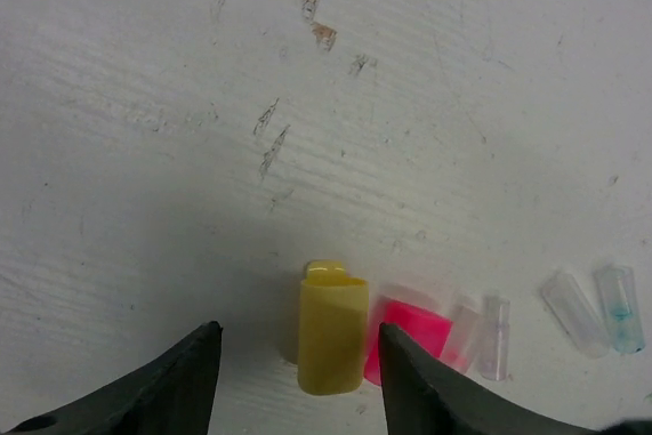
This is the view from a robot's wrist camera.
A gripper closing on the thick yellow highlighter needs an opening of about one inch.
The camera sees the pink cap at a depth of six inches.
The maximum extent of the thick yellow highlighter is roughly two inches.
